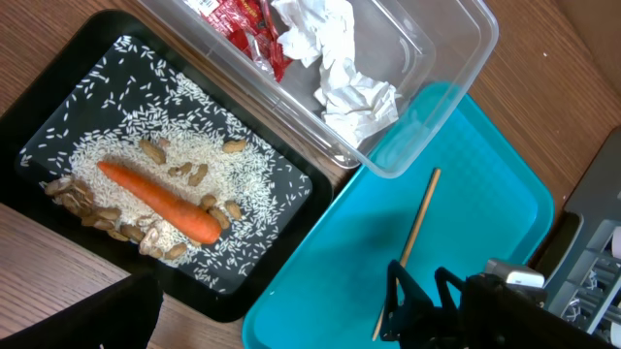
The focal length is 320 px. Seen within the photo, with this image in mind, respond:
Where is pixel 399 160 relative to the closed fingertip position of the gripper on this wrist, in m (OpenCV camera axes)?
(0.082, -0.048, 0.198)

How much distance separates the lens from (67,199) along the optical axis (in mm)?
291

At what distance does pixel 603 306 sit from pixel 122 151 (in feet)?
1.934

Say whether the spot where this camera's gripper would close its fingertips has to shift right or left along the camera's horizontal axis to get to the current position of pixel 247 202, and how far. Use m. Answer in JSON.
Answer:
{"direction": "left", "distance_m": 0.070}

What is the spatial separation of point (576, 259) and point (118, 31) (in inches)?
24.71

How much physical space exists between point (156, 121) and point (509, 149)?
44.2 centimetres

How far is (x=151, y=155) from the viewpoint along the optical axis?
309mm

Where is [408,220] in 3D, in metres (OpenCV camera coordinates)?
(0.125, 0.059, 0.411)

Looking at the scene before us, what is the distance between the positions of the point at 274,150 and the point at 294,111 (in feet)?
0.158

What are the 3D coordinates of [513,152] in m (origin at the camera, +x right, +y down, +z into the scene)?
(0.279, -0.031, 0.432)

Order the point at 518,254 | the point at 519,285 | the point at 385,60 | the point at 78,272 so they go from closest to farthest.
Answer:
the point at 519,285, the point at 78,272, the point at 385,60, the point at 518,254

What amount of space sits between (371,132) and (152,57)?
0.765ft

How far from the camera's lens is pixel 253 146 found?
343 millimetres

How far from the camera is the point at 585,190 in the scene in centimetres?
48.3

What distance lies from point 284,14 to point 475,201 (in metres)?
0.348

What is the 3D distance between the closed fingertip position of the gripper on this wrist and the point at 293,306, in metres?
0.313

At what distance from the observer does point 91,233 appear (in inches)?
11.63

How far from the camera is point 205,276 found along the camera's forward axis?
1.135 ft

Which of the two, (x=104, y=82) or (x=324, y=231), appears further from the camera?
(x=324, y=231)

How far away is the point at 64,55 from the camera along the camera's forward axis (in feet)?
0.875

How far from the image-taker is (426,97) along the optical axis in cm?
37.6

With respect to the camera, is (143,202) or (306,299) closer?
(143,202)

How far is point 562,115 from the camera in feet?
1.542

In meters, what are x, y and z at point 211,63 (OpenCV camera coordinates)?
(-0.103, -0.115, 0.321)

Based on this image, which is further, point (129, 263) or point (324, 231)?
point (324, 231)

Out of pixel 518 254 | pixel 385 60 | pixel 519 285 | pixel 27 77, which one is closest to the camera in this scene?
pixel 519 285

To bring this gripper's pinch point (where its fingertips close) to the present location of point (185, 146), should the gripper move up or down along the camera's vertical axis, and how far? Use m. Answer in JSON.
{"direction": "up", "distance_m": 0.063}
